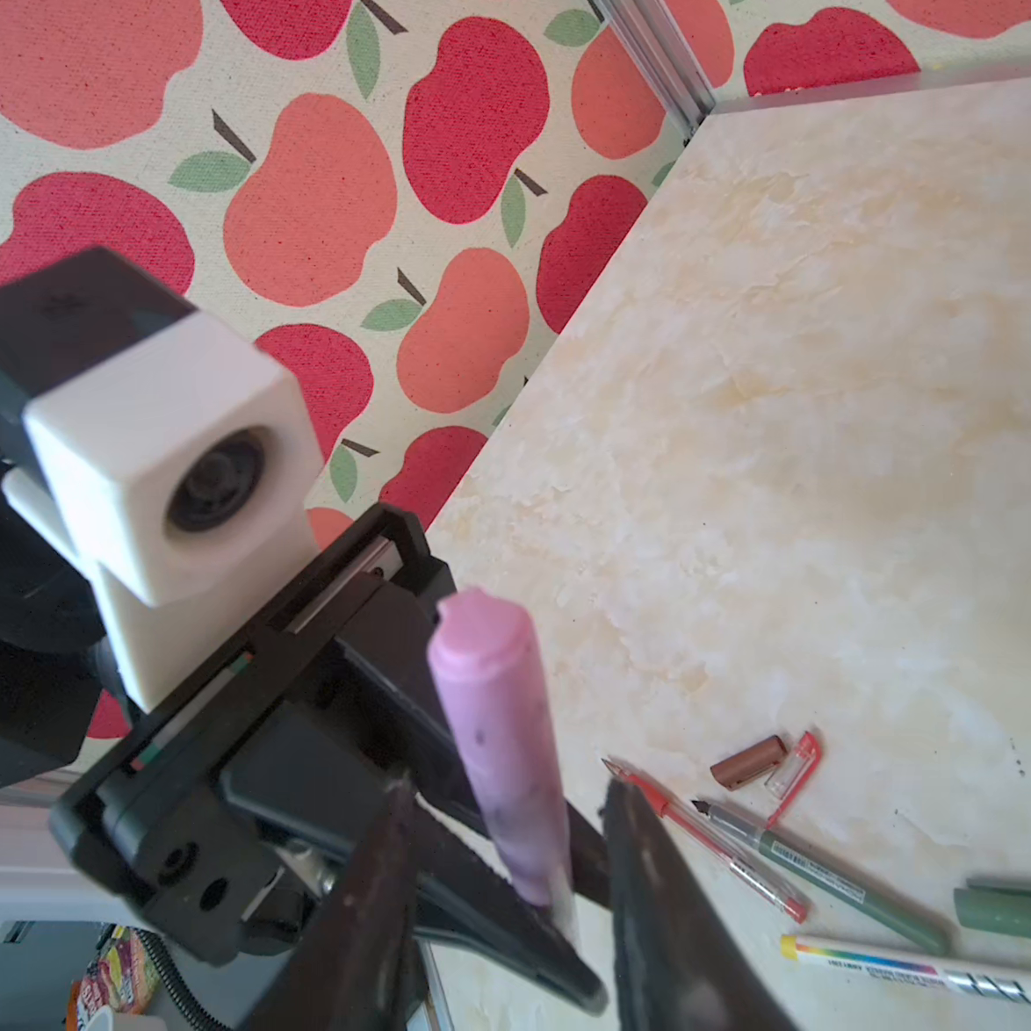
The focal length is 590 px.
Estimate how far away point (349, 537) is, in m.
0.164
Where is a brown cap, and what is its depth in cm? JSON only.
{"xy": [731, 773], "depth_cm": 32.8}
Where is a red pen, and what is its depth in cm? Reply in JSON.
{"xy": [767, 886], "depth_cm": 29.6}
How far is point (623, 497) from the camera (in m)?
0.491
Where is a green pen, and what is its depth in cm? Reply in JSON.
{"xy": [913, 926], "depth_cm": 25.2}
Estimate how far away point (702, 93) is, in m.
0.674
